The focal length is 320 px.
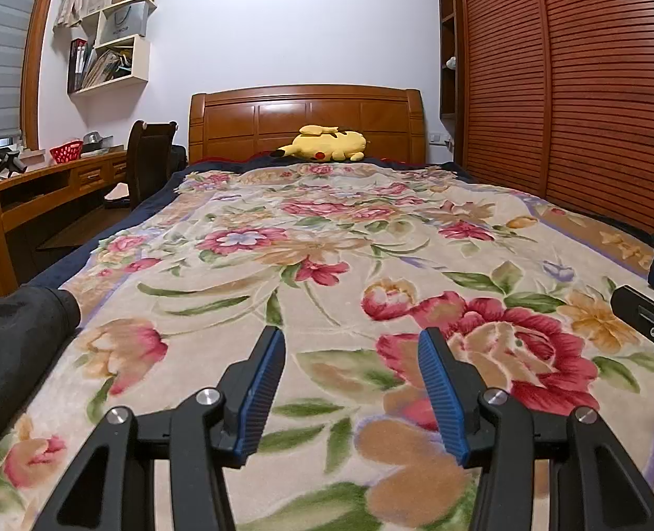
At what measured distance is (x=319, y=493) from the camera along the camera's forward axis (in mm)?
190

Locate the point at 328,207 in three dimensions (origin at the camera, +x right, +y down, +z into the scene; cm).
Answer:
(0.5, -18.4, 100.6)

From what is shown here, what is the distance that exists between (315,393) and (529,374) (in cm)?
22.3

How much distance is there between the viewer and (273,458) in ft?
0.728

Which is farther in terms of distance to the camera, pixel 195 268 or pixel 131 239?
pixel 131 239

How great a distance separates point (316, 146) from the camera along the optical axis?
1.602m

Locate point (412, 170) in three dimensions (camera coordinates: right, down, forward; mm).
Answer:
(469, -525, 1683)

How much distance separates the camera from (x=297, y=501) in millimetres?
183

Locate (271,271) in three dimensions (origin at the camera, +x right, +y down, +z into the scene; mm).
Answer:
(-97, 11, 556)

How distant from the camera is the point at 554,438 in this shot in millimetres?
59

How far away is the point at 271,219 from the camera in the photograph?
0.855 metres

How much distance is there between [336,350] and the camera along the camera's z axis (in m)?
0.356

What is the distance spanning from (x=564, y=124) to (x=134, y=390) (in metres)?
1.316

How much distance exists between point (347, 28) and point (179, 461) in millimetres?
2216

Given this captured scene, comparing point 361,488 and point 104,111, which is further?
point 104,111

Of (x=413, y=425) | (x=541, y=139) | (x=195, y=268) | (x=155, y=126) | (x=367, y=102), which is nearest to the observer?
(x=413, y=425)

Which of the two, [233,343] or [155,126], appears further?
[155,126]

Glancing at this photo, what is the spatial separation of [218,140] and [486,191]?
1497mm

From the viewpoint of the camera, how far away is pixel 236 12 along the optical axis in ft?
4.977

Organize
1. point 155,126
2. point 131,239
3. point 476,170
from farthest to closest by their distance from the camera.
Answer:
point 476,170
point 155,126
point 131,239

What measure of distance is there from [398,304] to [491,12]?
158.3 cm

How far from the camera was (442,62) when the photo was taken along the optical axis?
5.685ft

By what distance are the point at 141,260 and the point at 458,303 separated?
618 mm
